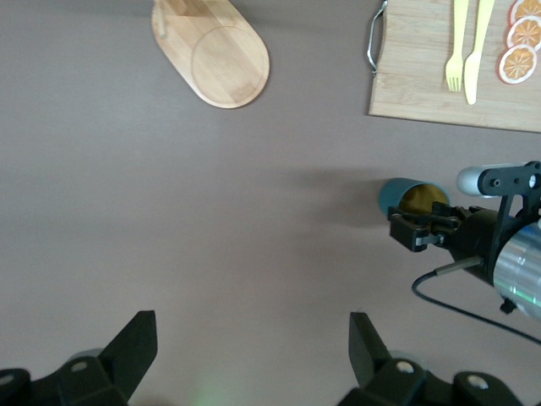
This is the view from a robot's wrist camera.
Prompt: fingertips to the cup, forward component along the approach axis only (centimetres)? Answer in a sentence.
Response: Along the gripper's pointing direction, the cup lies ahead of the fingertips by 37.4 centimeters.

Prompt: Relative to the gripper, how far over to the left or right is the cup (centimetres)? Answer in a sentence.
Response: Taken left-right from the claw, the cup is located 23.3 centimeters to the right.

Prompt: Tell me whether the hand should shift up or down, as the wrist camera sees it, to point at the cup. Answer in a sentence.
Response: Going by the hand-eye camera, the hand must shift toward the cup up.

